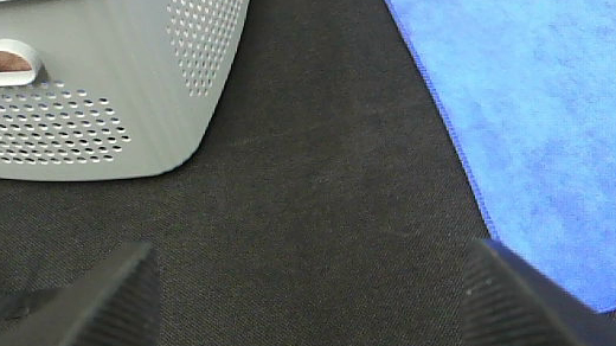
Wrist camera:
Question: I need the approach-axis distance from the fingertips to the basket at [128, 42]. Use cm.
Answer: 26.1 centimeters

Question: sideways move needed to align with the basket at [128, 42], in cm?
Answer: left 10.9 centimeters

